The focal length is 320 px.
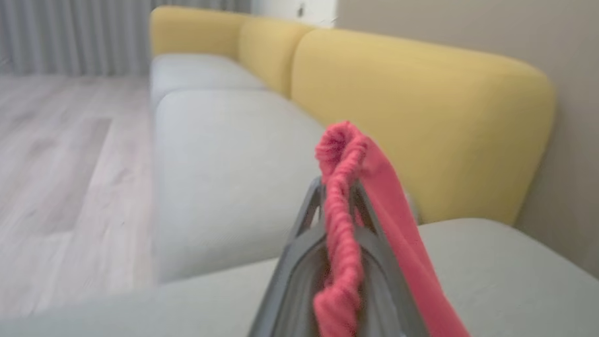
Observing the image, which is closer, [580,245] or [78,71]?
[580,245]

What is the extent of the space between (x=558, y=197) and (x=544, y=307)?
1.656 ft

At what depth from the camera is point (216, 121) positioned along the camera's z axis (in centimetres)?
108.4

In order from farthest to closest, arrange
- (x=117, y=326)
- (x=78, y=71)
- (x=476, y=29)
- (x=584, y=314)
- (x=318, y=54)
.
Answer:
(x=78, y=71) > (x=318, y=54) > (x=476, y=29) > (x=584, y=314) > (x=117, y=326)

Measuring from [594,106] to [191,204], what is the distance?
93.4 cm

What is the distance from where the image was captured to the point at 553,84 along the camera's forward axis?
726mm

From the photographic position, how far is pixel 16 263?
0.971 metres

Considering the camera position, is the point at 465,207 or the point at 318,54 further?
the point at 318,54

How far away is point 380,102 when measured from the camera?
0.955 m

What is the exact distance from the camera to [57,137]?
176.6 centimetres

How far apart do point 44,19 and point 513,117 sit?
3651 mm

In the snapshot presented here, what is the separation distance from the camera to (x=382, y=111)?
0.944 m

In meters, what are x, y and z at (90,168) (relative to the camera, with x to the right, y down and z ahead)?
(-0.914, -0.002, 1.506)

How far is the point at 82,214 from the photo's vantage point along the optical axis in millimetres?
1196

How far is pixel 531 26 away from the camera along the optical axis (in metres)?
0.792

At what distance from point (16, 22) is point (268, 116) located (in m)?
2.983

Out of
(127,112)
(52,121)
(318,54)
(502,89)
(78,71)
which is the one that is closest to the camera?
(502,89)

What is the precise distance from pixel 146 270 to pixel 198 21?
2.111 meters

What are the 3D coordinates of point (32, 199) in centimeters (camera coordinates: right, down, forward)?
(-96.9, 11.4, 125.7)

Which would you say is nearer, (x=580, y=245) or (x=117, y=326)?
(x=117, y=326)

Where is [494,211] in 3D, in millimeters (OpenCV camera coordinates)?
(502, 111, 779)

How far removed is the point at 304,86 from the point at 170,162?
2.638 feet

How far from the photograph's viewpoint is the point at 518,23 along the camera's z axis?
826 millimetres
